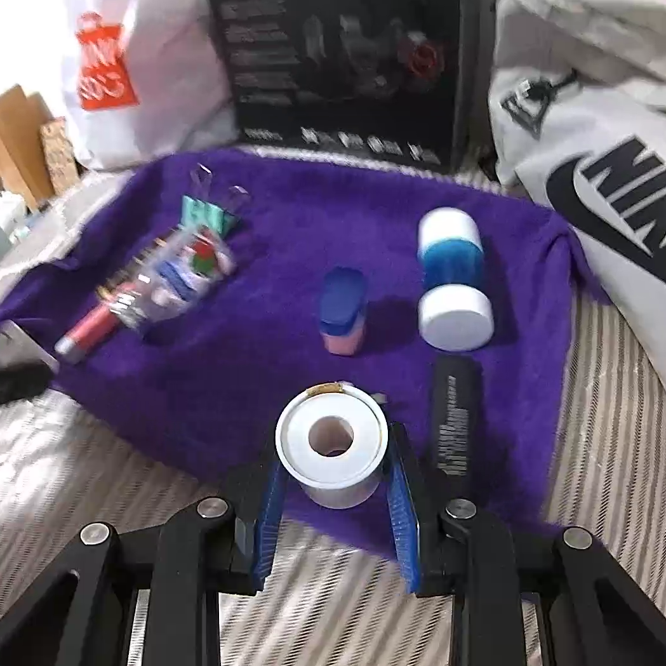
Input: Imagine the robot picked up the white paper roll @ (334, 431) and placed it at the small white cap @ (457, 322). Would it have moved the object closer to the camera or farther from the camera?
Output: Farther
Input: can you tell me if the small white cap @ (457, 322) is down or up from the white paper roll in the picture?
Output: Up
Input: Is the small white cap @ (457, 322) skinnier than 2 cm? Reply YES or NO.
Output: NO
Input: Is the small white cap @ (457, 322) sitting left or right of the white paper roll in the photo?
Output: Right
